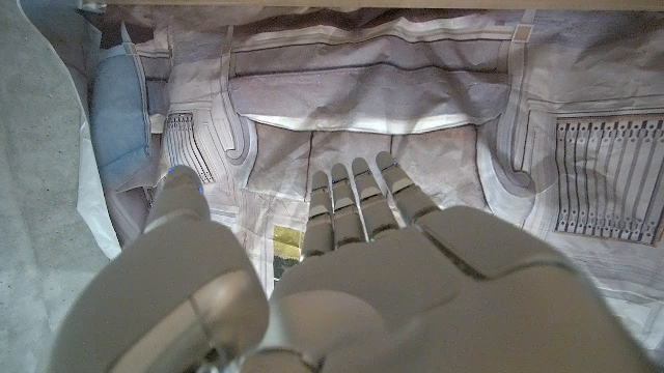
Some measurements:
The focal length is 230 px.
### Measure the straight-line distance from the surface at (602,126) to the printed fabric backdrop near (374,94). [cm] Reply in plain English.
I get 36.1 cm.

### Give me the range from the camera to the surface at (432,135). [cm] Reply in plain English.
45.6 cm, roughly.

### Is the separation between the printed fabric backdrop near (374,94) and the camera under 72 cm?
yes

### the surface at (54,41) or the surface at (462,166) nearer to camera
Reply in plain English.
The surface at (462,166) is nearer the lens.

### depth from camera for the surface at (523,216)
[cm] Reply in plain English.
About 39.9 cm from the camera.

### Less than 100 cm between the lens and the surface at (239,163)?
yes

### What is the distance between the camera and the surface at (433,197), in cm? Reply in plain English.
The surface at (433,197) sits about 48.8 cm away.

